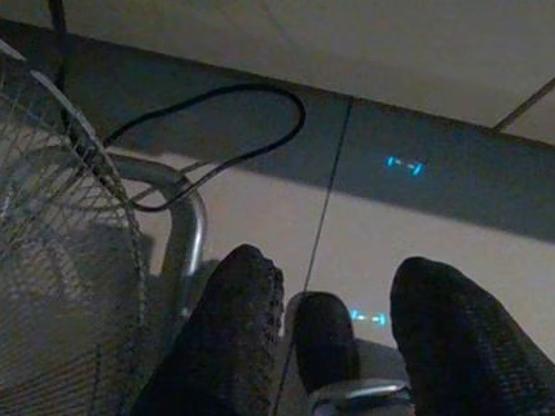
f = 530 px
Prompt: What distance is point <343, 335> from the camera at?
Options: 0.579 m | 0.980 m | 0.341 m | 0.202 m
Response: 0.579 m

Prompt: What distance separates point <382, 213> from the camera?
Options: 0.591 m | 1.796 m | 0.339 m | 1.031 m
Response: 0.591 m

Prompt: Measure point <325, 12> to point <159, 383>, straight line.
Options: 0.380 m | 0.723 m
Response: 0.380 m

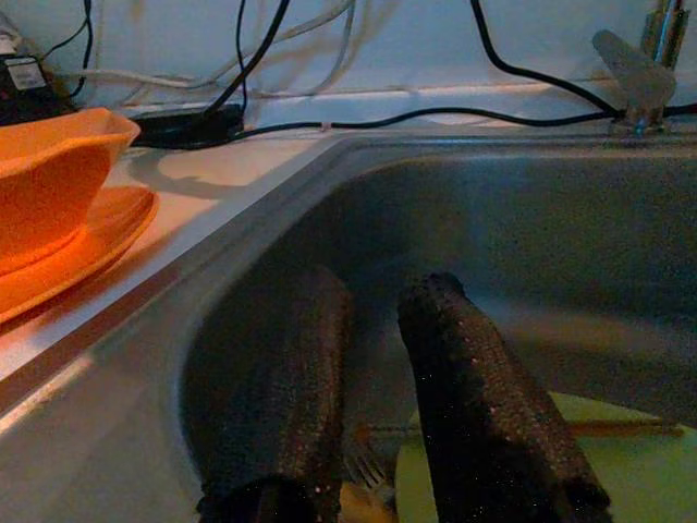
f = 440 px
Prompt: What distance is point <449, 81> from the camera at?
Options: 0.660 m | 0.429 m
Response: 0.429 m

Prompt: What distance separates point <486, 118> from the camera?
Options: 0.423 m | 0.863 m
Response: 0.423 m

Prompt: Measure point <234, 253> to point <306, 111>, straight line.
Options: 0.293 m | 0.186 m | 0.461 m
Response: 0.293 m

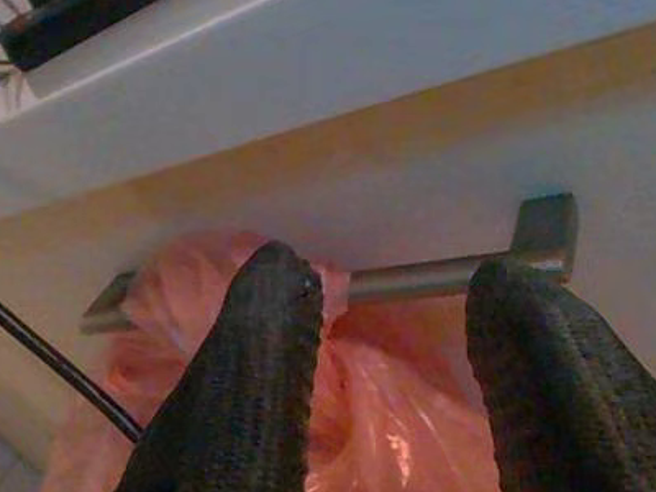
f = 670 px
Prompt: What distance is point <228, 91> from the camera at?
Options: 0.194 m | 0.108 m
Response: 0.194 m

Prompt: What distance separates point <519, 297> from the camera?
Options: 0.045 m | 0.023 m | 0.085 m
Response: 0.085 m

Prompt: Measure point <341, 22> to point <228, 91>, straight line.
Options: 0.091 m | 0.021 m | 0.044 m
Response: 0.044 m

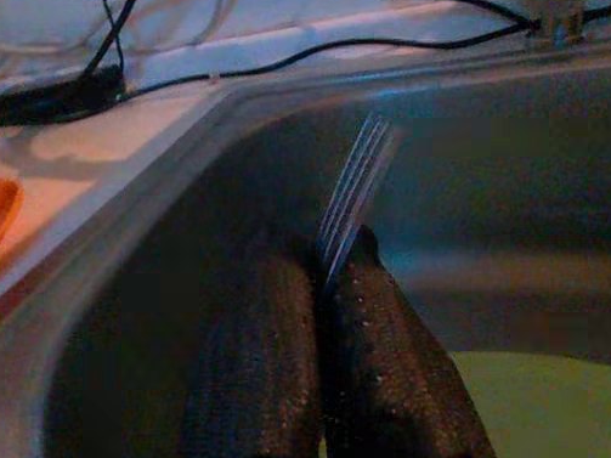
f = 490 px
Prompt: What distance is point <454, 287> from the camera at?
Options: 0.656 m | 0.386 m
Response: 0.386 m

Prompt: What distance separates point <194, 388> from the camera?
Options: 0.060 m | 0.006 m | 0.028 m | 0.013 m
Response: 0.060 m

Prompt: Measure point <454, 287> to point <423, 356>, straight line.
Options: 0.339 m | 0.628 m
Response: 0.339 m

